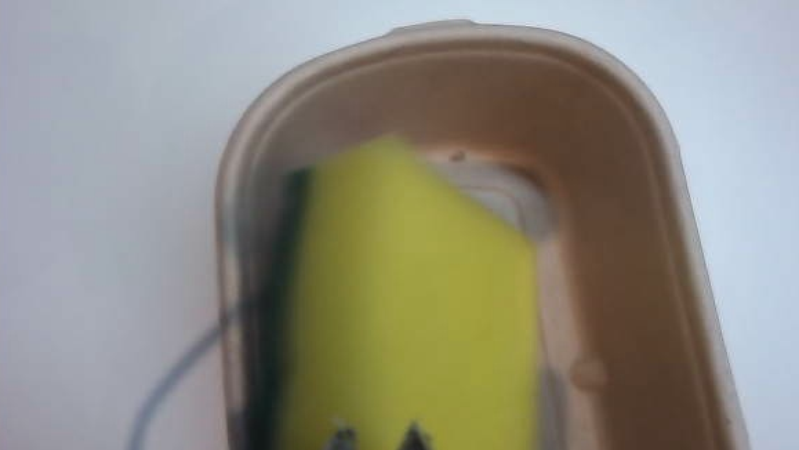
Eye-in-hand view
When the box at (x=649, y=225) is dragged toward the photo's centre, which side of it leads, right or left? -> left
If the robot grabbed at the view's centre and missed the box at (x=649, y=225), which way should the next attempt move, right or left? -> right
